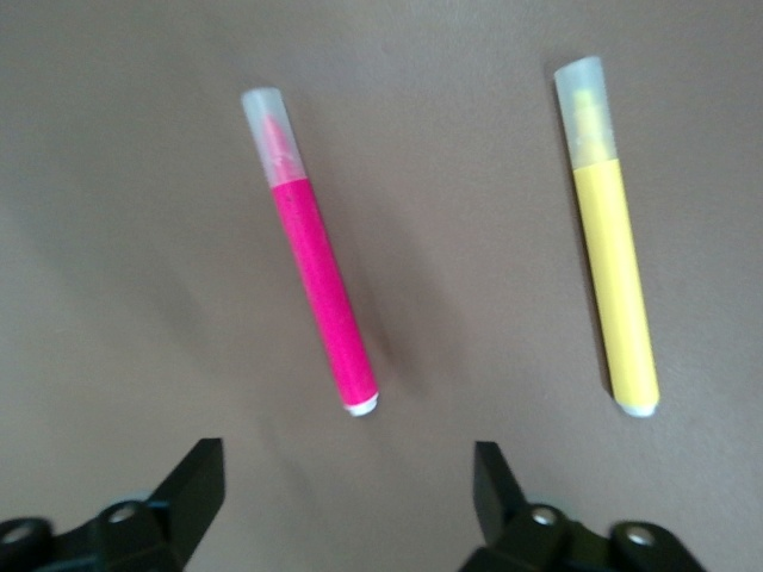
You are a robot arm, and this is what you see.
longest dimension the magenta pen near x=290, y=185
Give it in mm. Roughly 134 mm.
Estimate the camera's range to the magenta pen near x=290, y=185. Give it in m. Roughly 0.175 m.
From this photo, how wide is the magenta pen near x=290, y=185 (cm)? Roughly 1.4 cm.
